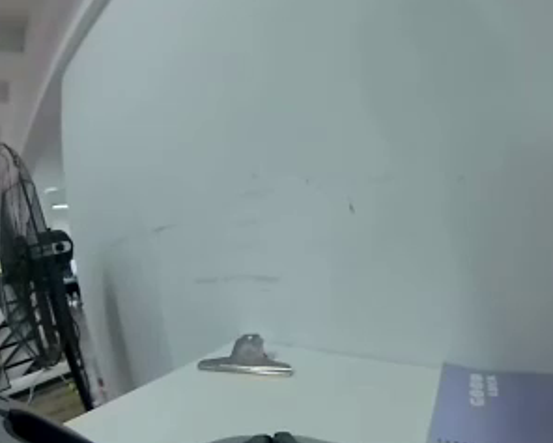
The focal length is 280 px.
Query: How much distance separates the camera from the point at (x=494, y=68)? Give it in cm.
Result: 35.8 centimeters.
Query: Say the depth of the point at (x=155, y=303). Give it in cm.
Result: 91.7 centimeters.
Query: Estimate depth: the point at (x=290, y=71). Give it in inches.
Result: 22.4 inches.
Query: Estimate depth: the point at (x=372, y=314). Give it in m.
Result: 0.462 meters.
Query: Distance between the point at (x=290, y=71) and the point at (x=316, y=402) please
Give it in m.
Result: 0.605 meters.
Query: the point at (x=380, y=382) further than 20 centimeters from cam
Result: Yes.
